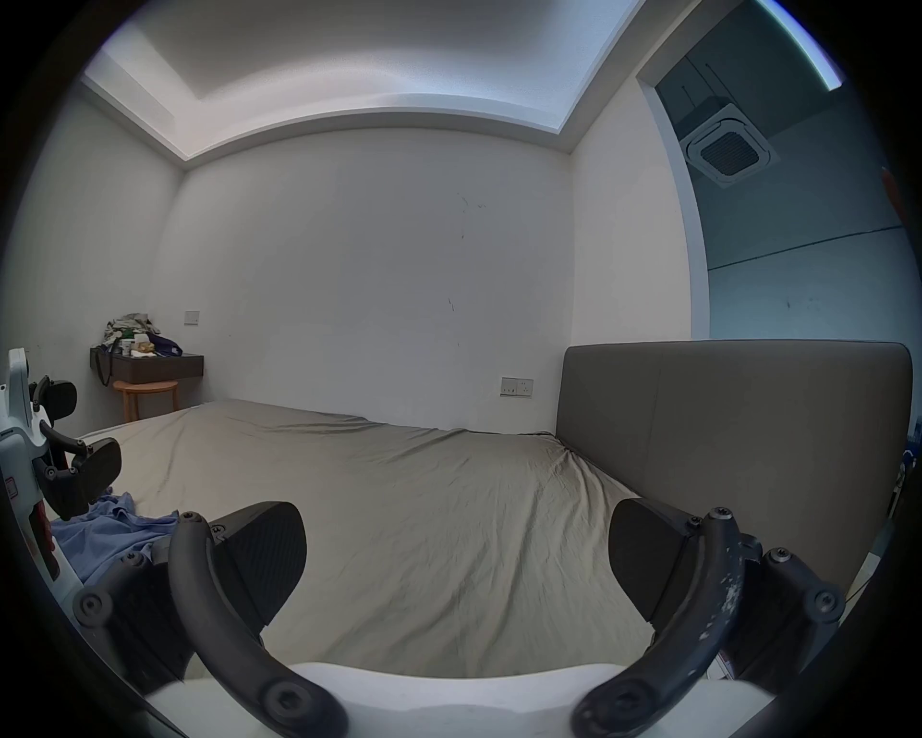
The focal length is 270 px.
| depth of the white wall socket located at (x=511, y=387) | 1447 mm |
